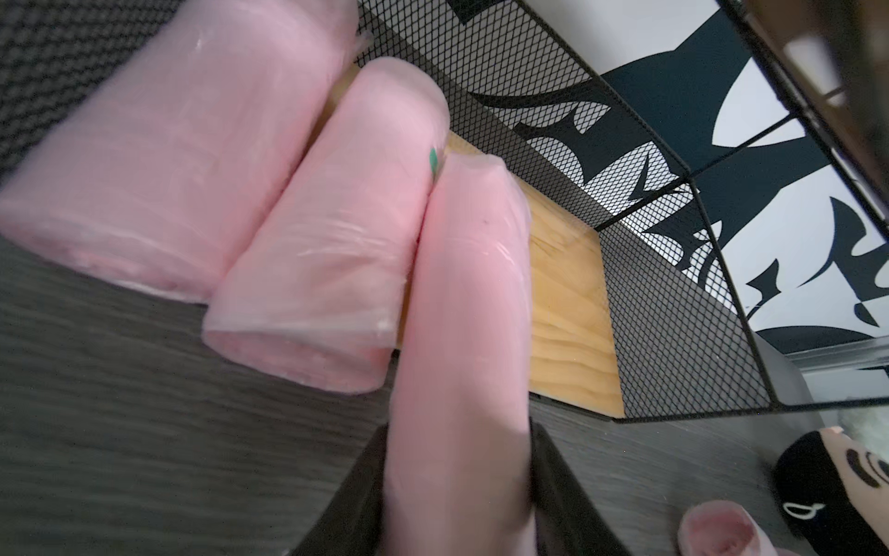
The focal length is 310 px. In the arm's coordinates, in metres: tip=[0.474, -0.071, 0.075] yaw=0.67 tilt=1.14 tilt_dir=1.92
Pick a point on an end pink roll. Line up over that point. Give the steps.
End pink roll: pixel (458, 454)
Where the gripper would land: (453, 443)
Error right in the picture ≈ -0.014 m
Error up in the picture ≈ -0.005 m
Picture right, in the arm's axes = (cos(yaw), sin(yaw)) = (cos(0.67), sin(0.67)) = (0.784, 0.621)
Picture up, in the arm's axes = (-sin(yaw), cos(yaw)) = (-0.621, 0.784)
Move = error right * picture right + error up * picture up = -0.014 * (0.784, 0.621) + (-0.005) * (-0.621, 0.784) = (-0.008, -0.013) m
Goal = tip + move = (0.474, -0.071) + (-0.008, -0.013) = (0.466, -0.084) m
Distance to move = sqrt((-0.008)^2 + (-0.013)^2) = 0.015 m
Lined up before the move (within 0.02 m)? 0.015 < 0.02, so yes
